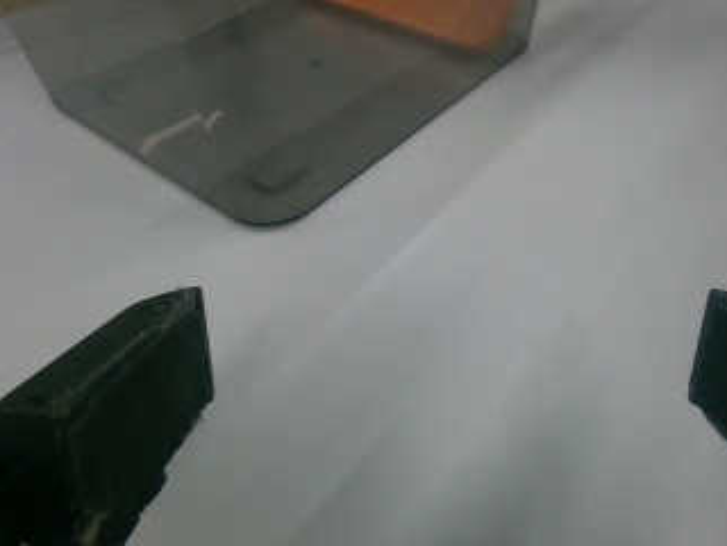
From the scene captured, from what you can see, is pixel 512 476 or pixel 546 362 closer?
pixel 512 476

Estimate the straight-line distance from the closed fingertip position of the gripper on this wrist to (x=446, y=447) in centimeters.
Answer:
4.8

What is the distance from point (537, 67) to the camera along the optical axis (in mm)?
279

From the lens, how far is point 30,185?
0.21 m

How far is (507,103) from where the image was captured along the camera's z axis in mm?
252

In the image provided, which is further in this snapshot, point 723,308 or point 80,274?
point 80,274

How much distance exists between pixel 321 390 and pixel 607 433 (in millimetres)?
84

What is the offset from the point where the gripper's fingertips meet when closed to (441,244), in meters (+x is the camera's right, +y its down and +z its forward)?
(0.010, -0.017, 0.074)

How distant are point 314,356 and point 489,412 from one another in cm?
5.6

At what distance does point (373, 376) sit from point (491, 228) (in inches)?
3.13

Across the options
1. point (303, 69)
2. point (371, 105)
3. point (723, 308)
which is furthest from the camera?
point (371, 105)

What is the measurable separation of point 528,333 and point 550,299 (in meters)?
0.02

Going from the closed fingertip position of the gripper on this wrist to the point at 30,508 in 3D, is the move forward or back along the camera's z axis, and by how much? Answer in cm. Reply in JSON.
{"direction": "back", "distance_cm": 5.4}

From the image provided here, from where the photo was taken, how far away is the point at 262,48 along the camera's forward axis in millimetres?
158

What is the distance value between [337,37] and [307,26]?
0.01 m

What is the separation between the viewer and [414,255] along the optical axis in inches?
7.17

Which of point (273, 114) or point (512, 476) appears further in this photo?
point (273, 114)

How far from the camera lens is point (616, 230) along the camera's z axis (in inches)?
7.43

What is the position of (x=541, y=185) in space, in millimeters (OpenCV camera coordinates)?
(78, -38, 208)

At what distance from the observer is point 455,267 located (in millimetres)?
178

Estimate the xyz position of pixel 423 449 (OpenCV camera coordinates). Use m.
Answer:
(0.017, 0.048, 0.134)

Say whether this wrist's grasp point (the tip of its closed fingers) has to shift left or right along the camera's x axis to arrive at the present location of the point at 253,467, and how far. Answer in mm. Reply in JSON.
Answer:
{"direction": "left", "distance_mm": 49}

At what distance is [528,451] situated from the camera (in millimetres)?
133

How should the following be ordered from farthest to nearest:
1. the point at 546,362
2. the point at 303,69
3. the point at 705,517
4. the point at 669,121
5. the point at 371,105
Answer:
the point at 669,121, the point at 371,105, the point at 303,69, the point at 546,362, the point at 705,517

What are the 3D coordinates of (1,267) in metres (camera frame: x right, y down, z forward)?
(-0.127, -0.002, 0.183)

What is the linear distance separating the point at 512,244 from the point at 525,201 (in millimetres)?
27

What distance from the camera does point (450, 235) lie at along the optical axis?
18.8 centimetres
